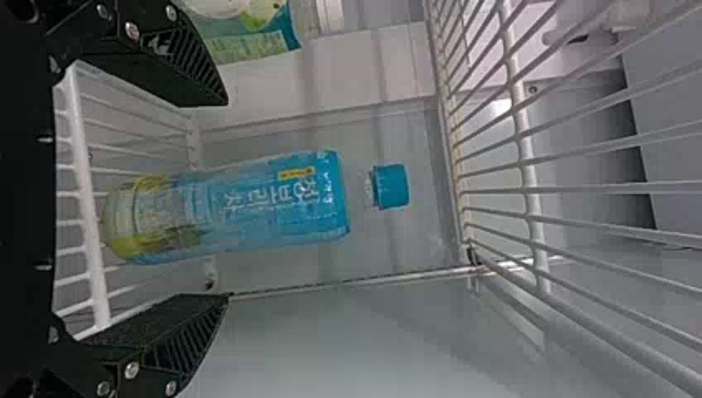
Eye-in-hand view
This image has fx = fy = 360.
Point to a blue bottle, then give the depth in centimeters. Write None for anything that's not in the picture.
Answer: (274, 206), 23.3 cm
